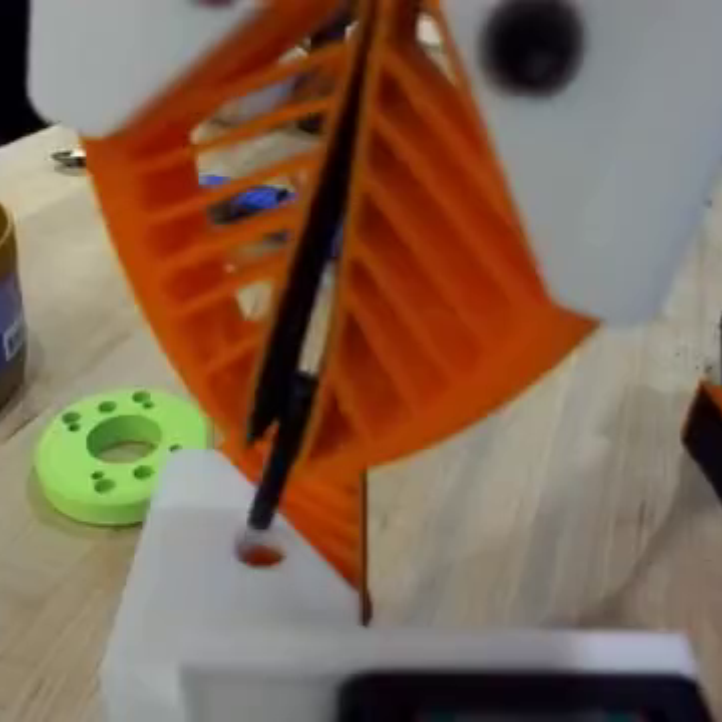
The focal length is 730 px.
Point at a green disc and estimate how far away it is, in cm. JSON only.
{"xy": [111, 440], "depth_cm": 39.8}
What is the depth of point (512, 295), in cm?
11.3
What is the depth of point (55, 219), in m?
0.63
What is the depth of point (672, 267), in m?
0.10
